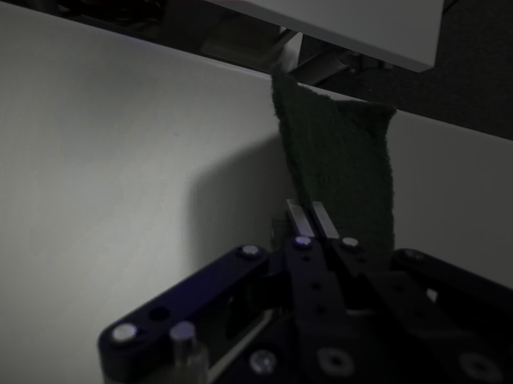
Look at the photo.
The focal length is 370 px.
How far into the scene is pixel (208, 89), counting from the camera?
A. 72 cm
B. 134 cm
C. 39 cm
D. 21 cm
D
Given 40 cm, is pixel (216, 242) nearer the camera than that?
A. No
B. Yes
B
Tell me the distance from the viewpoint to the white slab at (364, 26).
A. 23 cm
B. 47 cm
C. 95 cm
B
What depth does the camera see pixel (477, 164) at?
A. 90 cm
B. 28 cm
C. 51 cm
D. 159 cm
B
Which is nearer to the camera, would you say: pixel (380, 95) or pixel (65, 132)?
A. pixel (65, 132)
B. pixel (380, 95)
A
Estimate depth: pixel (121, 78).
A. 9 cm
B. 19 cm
B
